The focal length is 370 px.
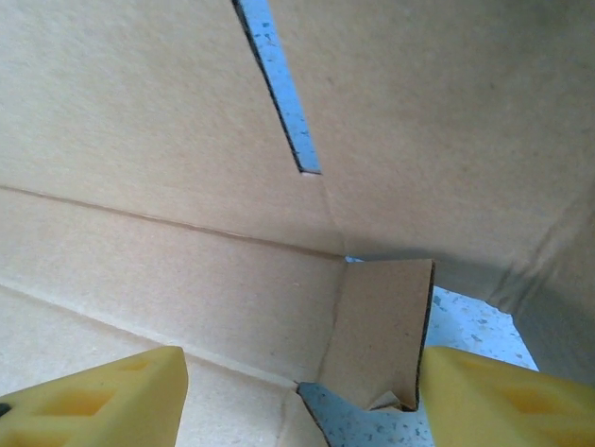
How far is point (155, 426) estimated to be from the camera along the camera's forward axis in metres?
0.075

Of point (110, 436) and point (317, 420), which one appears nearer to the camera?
point (110, 436)

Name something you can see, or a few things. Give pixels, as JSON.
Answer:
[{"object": "box", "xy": [183, 139]}]

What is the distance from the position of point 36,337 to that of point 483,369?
8.47 inches

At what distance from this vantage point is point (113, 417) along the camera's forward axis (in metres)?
0.060

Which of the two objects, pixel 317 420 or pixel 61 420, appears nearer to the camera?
pixel 61 420

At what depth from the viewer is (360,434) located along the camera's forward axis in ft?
0.482

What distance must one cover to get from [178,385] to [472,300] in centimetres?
12.2

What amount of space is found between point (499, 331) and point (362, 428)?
0.223ft

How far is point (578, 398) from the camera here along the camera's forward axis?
2.51 inches

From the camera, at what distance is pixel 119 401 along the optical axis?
0.065m

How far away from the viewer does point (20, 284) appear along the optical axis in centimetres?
20.8

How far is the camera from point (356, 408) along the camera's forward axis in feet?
0.492

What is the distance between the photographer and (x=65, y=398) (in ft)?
0.227

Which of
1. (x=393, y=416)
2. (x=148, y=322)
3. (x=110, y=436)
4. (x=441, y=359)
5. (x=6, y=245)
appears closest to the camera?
(x=110, y=436)

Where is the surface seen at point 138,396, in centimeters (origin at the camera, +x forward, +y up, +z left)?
(6.8, -3.2, 3.0)

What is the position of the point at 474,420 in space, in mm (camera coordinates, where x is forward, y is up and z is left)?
(66, -35, -32)
